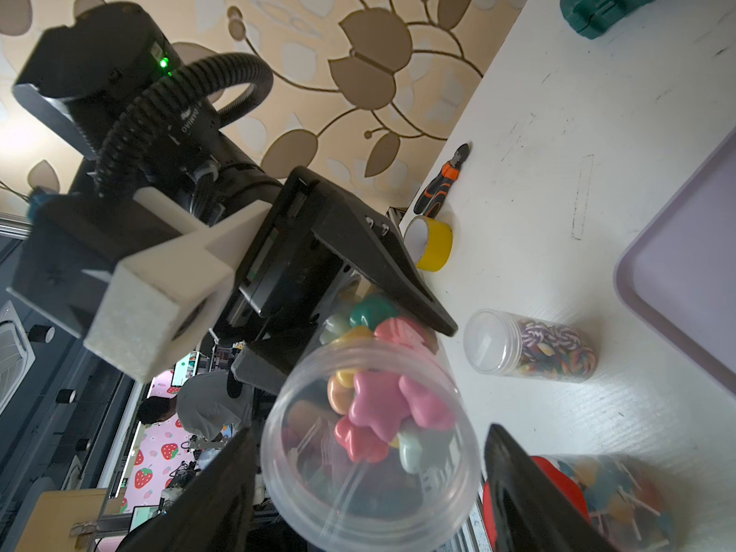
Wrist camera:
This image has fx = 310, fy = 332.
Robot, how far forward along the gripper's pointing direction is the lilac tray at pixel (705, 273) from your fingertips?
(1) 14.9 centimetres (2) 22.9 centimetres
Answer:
(1) 14.9 centimetres
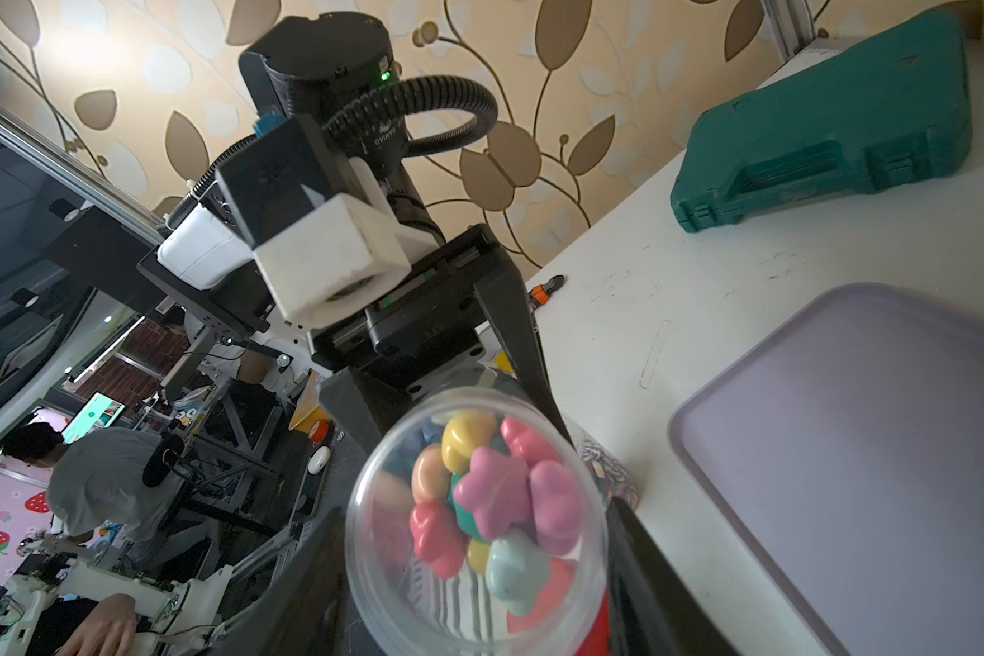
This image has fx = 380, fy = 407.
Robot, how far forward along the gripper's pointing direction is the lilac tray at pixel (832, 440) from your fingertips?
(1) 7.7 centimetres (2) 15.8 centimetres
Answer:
(2) 15.8 centimetres
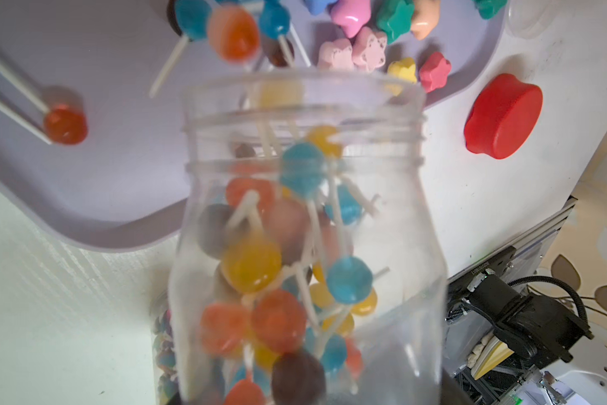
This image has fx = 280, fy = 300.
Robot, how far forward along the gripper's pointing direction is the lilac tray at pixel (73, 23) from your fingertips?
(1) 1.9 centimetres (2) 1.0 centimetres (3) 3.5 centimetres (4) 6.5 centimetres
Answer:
(4) 6.5 centimetres
